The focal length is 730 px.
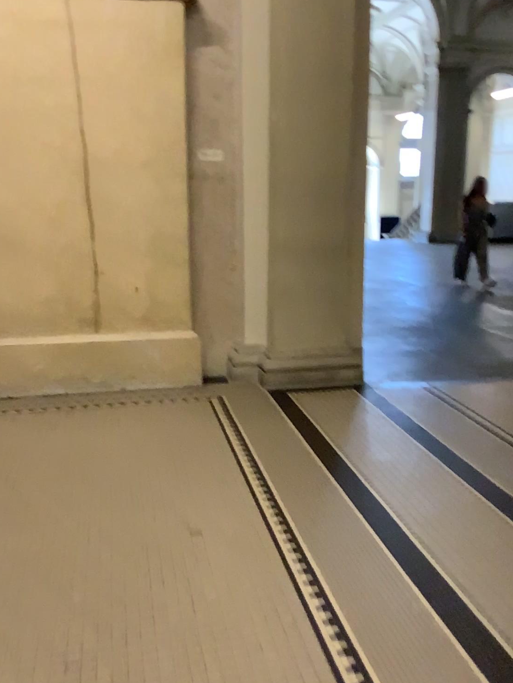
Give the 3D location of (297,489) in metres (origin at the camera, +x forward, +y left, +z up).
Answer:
(3.40, -0.19, -0.69)

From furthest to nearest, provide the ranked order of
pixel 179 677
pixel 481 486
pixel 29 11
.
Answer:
pixel 29 11 → pixel 481 486 → pixel 179 677

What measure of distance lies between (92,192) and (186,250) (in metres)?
0.72

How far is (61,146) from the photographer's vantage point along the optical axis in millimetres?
4742

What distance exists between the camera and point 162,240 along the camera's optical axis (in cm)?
498

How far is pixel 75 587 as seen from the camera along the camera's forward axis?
2604 millimetres

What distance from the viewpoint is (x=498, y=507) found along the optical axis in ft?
10.5

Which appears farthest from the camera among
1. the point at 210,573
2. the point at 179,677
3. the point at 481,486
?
the point at 481,486

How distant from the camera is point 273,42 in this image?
187 inches

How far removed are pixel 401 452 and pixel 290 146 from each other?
2219mm

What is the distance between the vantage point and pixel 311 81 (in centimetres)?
482

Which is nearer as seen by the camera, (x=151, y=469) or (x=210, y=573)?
(x=210, y=573)

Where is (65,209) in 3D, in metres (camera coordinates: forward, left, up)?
(4.83, 1.25, 0.86)

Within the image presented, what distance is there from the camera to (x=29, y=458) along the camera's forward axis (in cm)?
384

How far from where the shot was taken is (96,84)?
4709mm

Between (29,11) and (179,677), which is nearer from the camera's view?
(179,677)

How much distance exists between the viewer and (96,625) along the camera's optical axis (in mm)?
2380

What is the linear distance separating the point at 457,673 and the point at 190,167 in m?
3.67

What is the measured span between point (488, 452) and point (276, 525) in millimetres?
1432

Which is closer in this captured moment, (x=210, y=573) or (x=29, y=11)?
(x=210, y=573)

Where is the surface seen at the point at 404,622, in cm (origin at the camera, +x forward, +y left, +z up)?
(237, -48, -91)

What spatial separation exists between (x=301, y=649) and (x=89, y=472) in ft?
5.67

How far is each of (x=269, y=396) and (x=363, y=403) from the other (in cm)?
62
